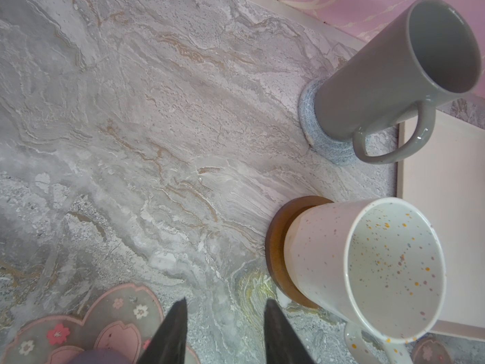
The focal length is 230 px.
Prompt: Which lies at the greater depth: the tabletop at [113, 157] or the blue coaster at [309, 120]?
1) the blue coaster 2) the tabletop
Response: 1) the blue coaster

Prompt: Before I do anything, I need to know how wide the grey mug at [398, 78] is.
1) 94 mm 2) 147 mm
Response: 1) 94 mm

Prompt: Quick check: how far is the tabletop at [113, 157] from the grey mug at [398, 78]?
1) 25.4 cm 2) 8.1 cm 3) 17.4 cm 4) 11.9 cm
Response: 1) 25.4 cm

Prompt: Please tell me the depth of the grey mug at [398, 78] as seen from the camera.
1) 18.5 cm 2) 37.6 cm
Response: 1) 18.5 cm

